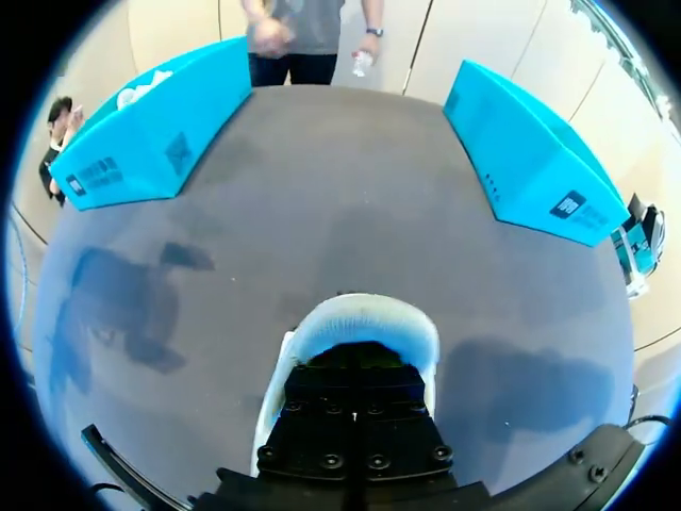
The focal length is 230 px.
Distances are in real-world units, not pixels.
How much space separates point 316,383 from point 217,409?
130 millimetres

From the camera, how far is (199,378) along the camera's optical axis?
0.438 feet

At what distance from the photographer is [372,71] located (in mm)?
1050

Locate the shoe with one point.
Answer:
(363,319)

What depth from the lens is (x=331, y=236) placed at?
0.20 metres

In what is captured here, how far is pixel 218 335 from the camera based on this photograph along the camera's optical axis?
0.501 ft

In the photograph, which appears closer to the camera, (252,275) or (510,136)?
(252,275)

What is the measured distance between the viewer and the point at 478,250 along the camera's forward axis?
223 mm

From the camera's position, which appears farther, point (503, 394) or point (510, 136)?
point (510, 136)

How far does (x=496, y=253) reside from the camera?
22.6 cm

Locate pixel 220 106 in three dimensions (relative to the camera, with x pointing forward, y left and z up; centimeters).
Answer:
(24.1, 21.1, 24.2)

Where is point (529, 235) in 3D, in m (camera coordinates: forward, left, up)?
(0.252, -0.252, 0.038)

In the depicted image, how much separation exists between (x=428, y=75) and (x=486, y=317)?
5.305 feet

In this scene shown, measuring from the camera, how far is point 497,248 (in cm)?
23.0

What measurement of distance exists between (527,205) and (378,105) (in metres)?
0.30

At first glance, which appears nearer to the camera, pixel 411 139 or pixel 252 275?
pixel 252 275

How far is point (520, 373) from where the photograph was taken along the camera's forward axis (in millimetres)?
168

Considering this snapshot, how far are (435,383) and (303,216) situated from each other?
19.4 centimetres
